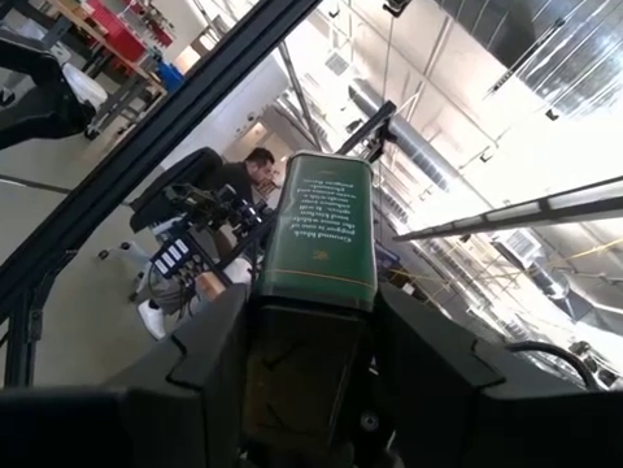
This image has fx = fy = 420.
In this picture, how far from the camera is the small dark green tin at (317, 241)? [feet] Roughly 0.4 feet
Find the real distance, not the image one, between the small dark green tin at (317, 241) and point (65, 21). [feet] Roughly 13.1 feet
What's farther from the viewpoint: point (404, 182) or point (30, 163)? Point (404, 182)
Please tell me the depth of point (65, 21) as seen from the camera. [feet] Roughly 10.3 feet
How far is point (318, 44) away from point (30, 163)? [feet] Roughly 10.5 feet
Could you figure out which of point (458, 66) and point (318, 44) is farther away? Point (318, 44)
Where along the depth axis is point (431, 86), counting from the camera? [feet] Roughly 13.1 feet
